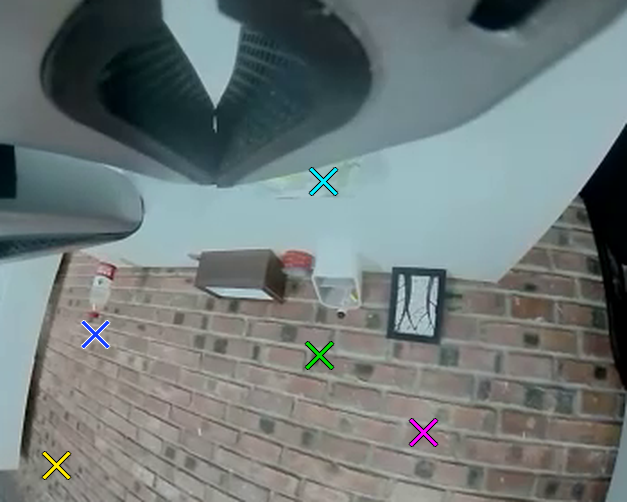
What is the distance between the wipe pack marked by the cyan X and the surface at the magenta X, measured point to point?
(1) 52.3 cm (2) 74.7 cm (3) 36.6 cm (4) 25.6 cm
1
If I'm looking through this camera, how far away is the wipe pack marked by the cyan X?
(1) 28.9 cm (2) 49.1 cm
1
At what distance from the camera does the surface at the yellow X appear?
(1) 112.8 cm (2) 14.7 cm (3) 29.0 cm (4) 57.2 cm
4
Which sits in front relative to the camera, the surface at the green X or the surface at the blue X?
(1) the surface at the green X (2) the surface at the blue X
1
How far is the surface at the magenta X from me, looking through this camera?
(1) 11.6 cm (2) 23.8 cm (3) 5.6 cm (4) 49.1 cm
4
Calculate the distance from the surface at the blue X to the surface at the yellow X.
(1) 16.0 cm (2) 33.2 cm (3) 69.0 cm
3
